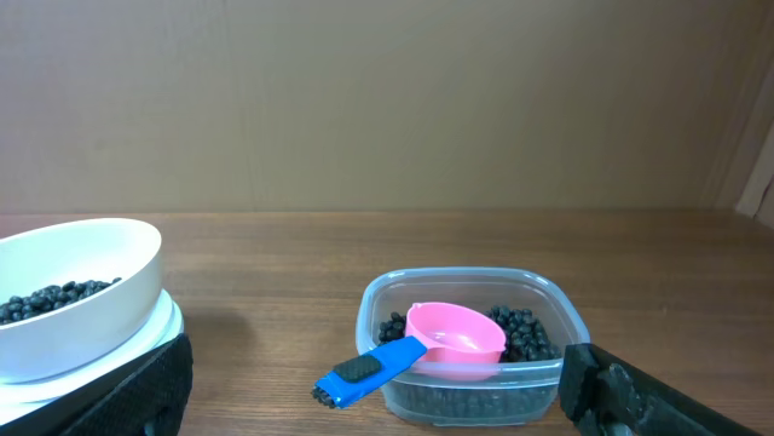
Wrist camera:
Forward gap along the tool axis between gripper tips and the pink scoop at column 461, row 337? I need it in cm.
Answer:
17.9
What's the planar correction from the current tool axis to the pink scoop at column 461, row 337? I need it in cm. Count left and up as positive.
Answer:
[-6.3, -15.0]
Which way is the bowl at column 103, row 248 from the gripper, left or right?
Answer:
left
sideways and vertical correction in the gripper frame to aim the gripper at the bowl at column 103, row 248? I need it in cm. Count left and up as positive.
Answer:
[28.4, -12.0]
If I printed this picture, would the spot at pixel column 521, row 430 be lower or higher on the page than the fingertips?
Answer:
lower
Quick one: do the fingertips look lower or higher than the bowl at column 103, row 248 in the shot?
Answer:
lower
